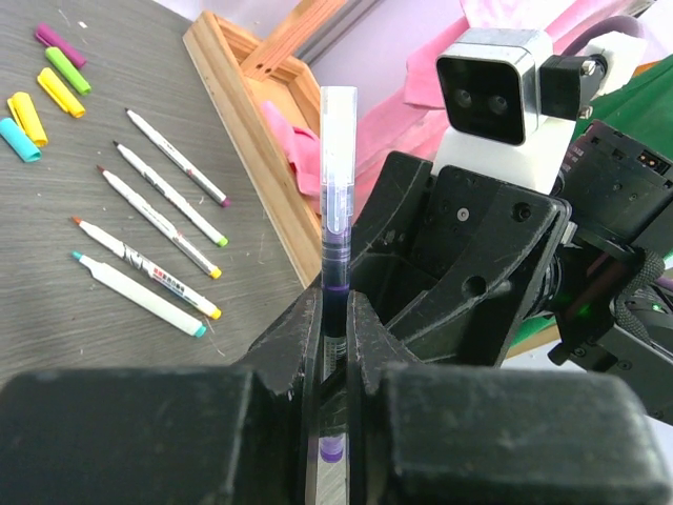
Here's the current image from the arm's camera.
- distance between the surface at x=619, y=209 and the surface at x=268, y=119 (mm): 448
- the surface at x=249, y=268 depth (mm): 429
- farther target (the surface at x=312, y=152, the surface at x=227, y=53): surface at x=312, y=152
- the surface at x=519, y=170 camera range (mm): 172
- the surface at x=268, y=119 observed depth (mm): 552
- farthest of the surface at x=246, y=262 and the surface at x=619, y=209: surface at x=246, y=262
